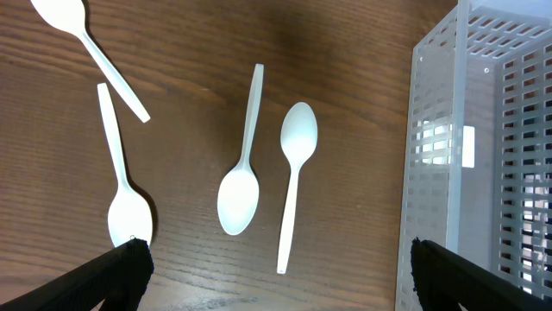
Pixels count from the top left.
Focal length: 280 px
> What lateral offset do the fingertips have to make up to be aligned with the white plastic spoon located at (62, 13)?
My estimate is 206 mm left.
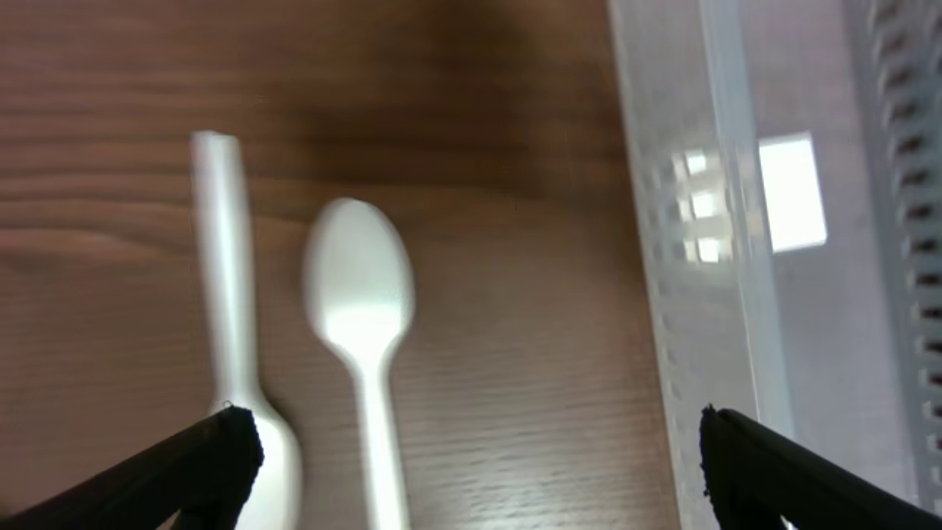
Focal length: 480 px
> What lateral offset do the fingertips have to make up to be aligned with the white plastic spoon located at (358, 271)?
My estimate is 45 mm left.
